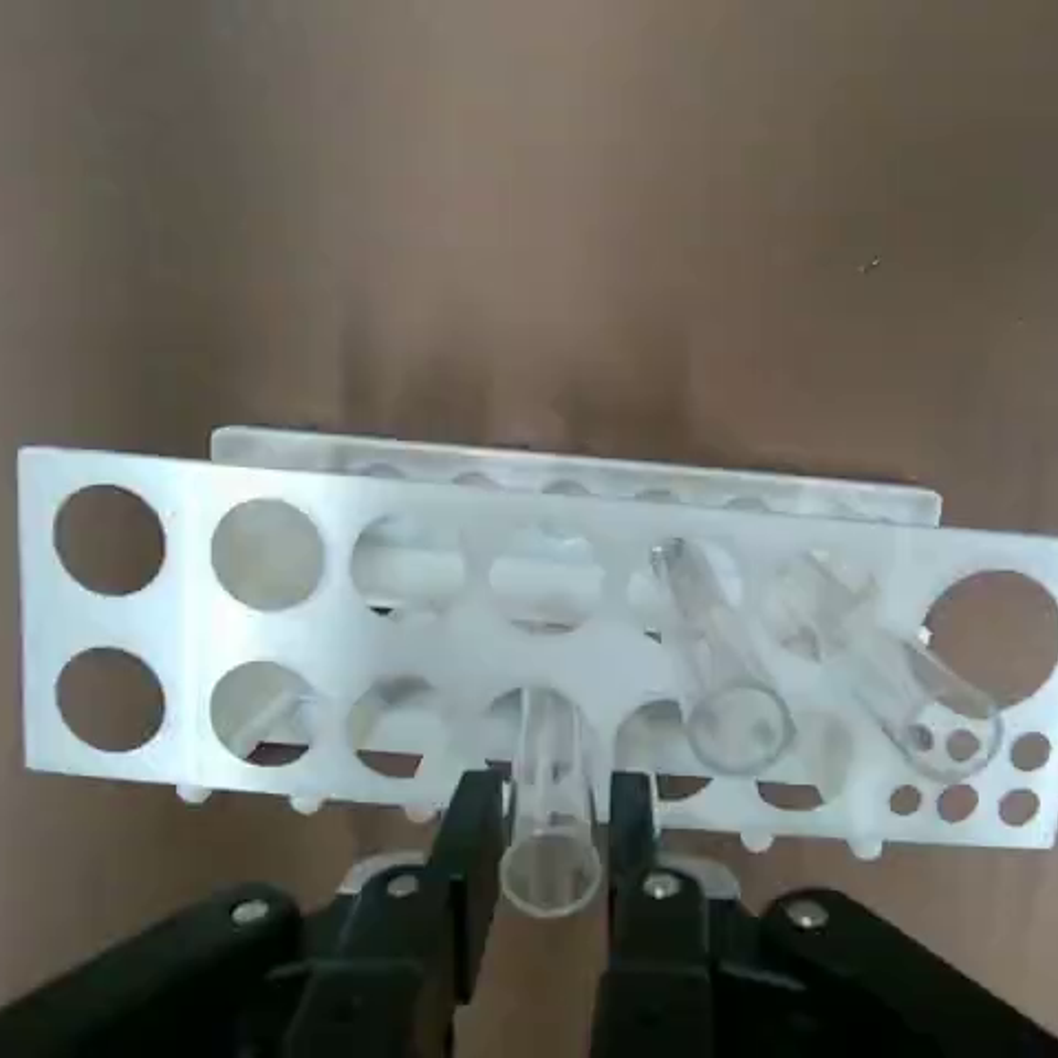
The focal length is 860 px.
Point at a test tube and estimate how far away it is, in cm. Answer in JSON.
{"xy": [552, 869], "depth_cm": 13.3}
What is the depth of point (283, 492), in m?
0.168
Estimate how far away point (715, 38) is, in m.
0.243
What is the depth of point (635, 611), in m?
0.173
